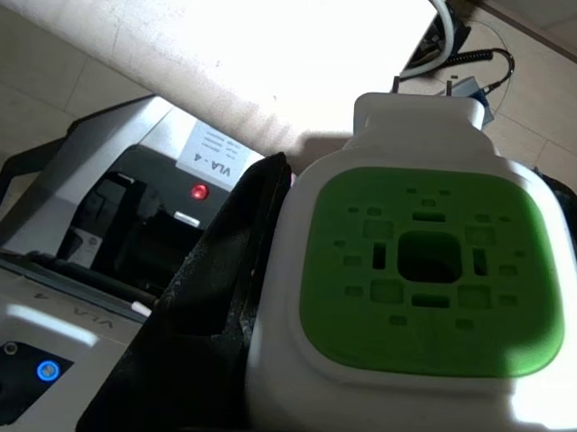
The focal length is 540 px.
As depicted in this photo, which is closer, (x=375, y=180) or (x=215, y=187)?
(x=375, y=180)

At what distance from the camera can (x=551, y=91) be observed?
3.601 ft

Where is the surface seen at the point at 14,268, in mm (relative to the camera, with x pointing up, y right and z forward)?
(-39, -203, 444)

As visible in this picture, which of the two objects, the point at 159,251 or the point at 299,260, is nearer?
the point at 299,260

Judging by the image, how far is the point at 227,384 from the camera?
0.07 meters

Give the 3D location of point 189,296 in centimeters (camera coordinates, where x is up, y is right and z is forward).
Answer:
(-1.2, -1.4, 8.4)

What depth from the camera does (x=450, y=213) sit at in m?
0.08

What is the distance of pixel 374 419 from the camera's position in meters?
0.07

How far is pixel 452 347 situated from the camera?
0.07 meters

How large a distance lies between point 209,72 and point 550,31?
87.4 cm

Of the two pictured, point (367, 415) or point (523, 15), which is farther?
point (523, 15)

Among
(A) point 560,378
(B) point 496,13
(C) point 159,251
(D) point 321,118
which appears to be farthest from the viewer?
(B) point 496,13

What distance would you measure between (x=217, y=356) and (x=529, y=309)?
0.04 meters

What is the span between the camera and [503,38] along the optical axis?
1092mm

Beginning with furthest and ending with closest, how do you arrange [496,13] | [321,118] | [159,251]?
[496,13] > [159,251] > [321,118]

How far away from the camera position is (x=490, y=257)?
0.244 ft

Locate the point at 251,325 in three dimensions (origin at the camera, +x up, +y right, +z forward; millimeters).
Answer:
(-16, -5, 81)

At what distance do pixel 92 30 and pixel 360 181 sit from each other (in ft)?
1.15

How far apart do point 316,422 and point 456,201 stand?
0.124 feet

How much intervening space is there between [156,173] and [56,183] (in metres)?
0.15

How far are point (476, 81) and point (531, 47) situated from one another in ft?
0.45

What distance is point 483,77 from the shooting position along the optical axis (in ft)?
3.62

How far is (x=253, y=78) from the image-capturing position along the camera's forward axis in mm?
378
